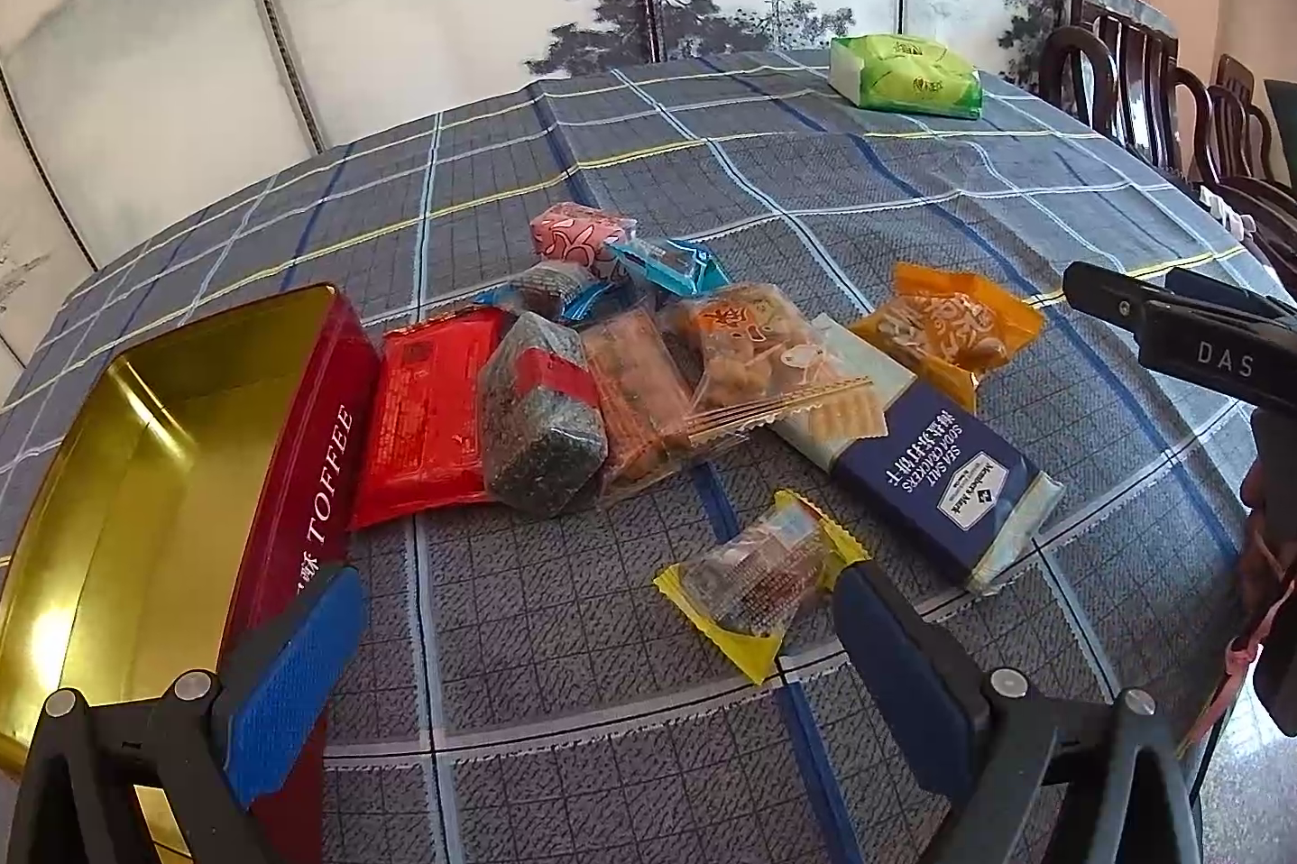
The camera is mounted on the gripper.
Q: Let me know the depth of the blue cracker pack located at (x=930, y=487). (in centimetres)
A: About 15.3 centimetres.
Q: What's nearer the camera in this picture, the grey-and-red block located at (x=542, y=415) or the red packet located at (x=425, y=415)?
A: The grey-and-red block is closer to the camera.
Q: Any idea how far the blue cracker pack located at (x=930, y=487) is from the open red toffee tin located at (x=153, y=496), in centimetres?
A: It's about 34.5 centimetres.
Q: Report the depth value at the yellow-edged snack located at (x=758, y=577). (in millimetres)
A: Maybe 140 millimetres.
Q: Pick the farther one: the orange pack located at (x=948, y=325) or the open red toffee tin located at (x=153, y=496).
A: The open red toffee tin is more distant.
